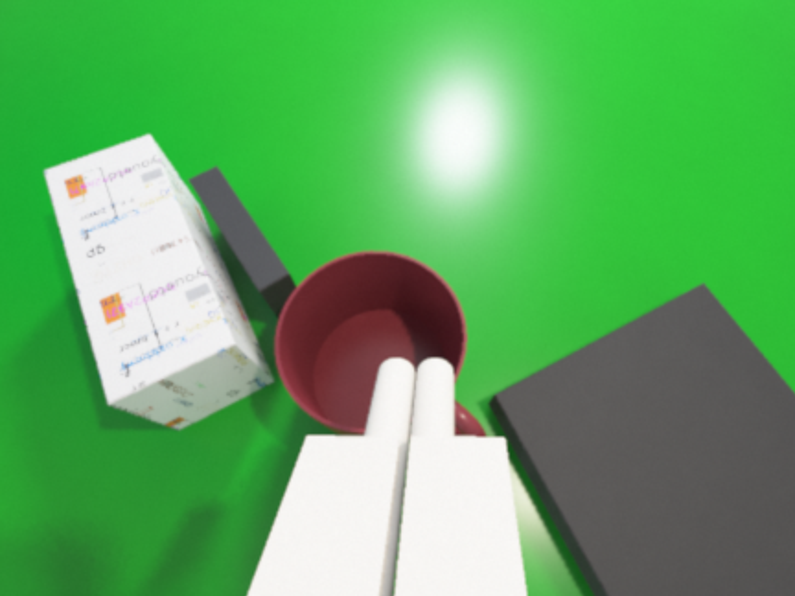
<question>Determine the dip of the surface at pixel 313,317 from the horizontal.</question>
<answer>Roughly 87 degrees.</answer>
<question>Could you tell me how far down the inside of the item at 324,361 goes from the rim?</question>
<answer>Roughly 72 mm.</answer>
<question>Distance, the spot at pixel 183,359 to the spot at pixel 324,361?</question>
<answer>Roughly 91 mm.</answer>
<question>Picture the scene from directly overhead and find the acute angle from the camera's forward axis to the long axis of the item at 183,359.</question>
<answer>Roughly 24 degrees.</answer>
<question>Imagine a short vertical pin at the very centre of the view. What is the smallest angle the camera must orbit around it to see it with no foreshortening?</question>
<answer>Roughly 66 degrees.</answer>
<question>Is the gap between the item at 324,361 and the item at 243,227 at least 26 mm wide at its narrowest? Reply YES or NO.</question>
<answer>NO.</answer>
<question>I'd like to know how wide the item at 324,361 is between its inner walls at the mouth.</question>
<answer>Roughly 90 mm.</answer>
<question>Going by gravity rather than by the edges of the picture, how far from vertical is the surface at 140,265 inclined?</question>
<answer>Roughly 90 degrees.</answer>
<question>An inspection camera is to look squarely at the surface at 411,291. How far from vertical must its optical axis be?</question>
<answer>Roughly 87 degrees.</answer>
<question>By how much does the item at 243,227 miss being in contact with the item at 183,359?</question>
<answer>Roughly 7 mm.</answer>
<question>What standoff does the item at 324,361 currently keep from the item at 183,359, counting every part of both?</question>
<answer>Roughly 19 mm.</answer>
